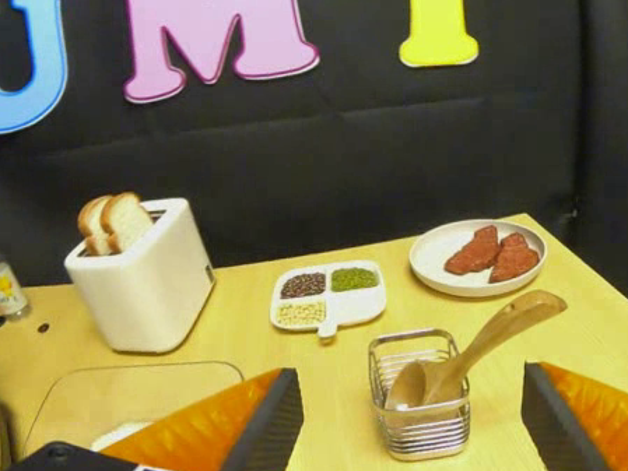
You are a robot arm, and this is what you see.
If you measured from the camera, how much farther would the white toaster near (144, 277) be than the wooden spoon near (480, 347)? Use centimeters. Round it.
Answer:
25 cm
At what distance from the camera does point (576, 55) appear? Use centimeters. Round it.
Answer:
84 cm
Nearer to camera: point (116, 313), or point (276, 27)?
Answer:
point (116, 313)
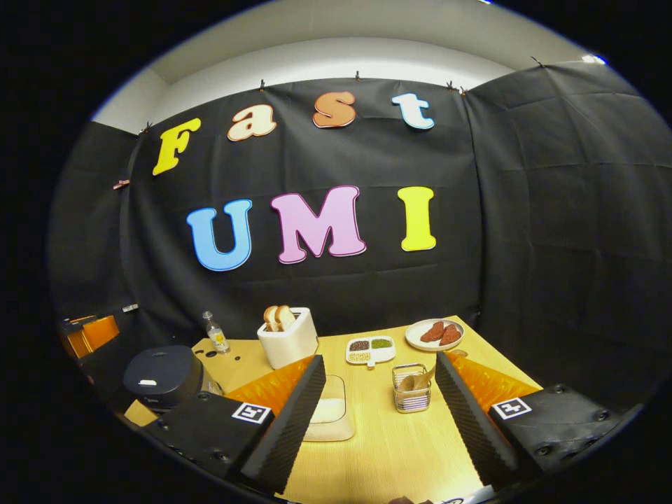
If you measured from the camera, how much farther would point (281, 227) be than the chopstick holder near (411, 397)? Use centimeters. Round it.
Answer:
58 cm
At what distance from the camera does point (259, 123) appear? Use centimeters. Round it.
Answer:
91 cm
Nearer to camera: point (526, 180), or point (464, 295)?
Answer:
point (526, 180)
